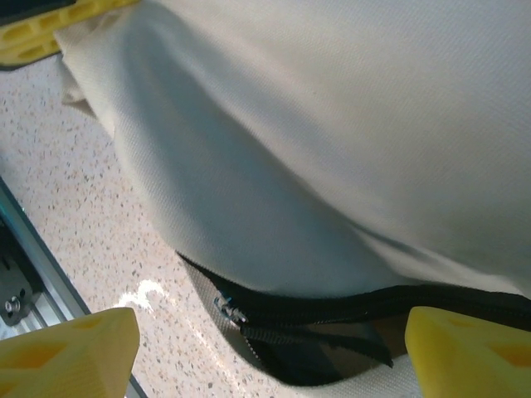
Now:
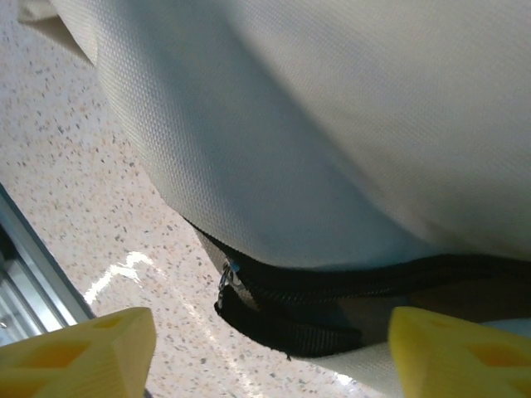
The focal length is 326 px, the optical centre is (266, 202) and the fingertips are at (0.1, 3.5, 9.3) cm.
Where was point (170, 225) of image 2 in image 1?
[180, 262]
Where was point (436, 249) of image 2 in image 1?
[394, 281]
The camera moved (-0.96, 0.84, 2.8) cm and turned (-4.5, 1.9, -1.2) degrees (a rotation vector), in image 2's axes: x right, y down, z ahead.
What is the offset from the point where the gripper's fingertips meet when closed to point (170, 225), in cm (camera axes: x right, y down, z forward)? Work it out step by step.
Match in image 1: (180, 262)
Lens distortion: small
Corrected for the turn = (180, 262) rotated by (4.5, -1.9, 1.2) degrees = (168, 234)
Disparity in y = 234 - 225 = 9 px, too small to triangulate
Estimated depth ≈ 20.2 cm
Right of the camera = (x - centre x) × depth / focal length = (170 - 266) × 20.2 / 326 = -5.9 cm
Down from the camera = (y - centre y) × depth / focal length = (225 - 202) × 20.2 / 326 = 1.4 cm
From the fingertips = (right, down, depth) - fingertips = (-5.9, 1.4, 20.2) - (0.1, 3.5, 9.3) = (-6.0, -2.1, 10.9) cm
Would the fingertips close on that exact spot? no
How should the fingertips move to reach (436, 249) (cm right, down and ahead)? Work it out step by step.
Match in image 1: (394, 281)
Lens distortion: small
Corrected for the turn = (394, 281) rotated by (4.5, -1.9, 1.2) degrees = (378, 256)
Disparity in x = 378 - 436 = -58 px
Pixels from centre = 378 - 266 = 112 px
Depth = (focal length × move right - pixels from centre × move ahead) / disparity = (326 × (-0.96) - 112 × 2.8) / (-58) = (-312.96 - 313.6) / (-58) = -626.56 / (-58) = 10.8 cm
Right of the camera = (x - centre x) × depth / focal length = (436 - 266) × 10.8 / 326 = 5.6 cm
Down from the camera = (y - centre y) × depth / focal length = (249 - 202) × 10.8 / 326 = 1.6 cm
From the fingertips = (right, down, depth) - fingertips = (5.6, 1.6, 10.8) - (0.1, 3.5, 9.3) = (5.5, -1.9, 1.5) cm
Would the fingertips close on that exact spot? no
